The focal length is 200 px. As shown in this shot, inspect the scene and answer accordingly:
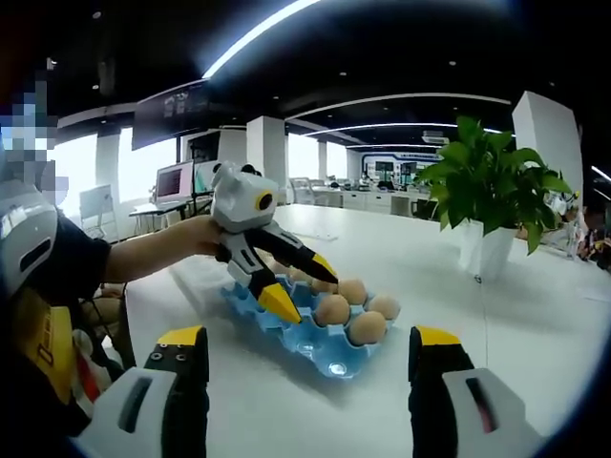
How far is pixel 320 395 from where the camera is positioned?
0.150 meters

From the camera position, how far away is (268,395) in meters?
0.148

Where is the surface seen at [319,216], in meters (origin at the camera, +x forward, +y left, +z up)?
(1.031, -0.053, 0.099)

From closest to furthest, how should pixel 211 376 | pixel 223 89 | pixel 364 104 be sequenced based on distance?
pixel 211 376 < pixel 223 89 < pixel 364 104

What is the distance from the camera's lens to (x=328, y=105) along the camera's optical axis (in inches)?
139.08

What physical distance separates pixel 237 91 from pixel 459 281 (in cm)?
385.7

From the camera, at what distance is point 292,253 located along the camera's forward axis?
270 millimetres

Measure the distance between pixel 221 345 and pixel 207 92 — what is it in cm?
121.5

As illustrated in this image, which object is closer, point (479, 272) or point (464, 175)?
point (464, 175)

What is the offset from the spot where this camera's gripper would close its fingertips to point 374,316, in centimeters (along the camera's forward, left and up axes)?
(6.7, -5.9, -3.1)

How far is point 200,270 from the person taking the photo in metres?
0.414

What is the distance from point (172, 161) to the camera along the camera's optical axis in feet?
11.687

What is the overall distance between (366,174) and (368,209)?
3218 mm

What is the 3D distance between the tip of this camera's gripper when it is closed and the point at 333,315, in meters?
0.095

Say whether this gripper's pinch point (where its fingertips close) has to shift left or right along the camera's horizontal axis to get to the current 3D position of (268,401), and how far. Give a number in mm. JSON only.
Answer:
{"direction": "left", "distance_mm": 50}

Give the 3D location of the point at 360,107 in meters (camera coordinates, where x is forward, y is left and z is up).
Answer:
(3.632, -1.118, 2.794)

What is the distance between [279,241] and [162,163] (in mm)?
4802

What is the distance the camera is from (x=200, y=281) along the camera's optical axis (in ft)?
1.200

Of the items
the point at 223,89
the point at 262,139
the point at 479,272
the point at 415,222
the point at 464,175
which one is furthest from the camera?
the point at 262,139

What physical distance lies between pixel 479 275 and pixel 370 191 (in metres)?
2.818

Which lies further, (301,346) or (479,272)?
(479,272)

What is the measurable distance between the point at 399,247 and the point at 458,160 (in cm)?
31.9

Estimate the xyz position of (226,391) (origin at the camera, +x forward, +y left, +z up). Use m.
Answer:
(0.144, 0.083, -0.158)

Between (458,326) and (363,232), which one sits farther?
(363,232)

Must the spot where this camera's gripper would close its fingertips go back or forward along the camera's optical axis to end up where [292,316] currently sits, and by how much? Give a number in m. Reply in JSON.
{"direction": "forward", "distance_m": 0.059}

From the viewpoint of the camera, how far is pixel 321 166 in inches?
212.87

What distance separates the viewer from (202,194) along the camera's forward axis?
2079mm
